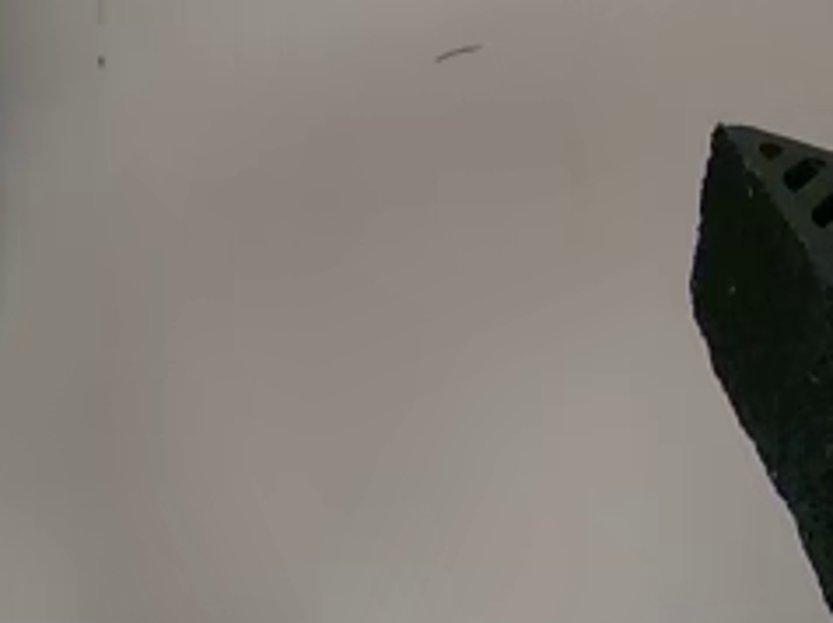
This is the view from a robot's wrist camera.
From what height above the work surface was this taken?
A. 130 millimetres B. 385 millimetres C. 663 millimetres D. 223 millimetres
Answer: B. 385 millimetres
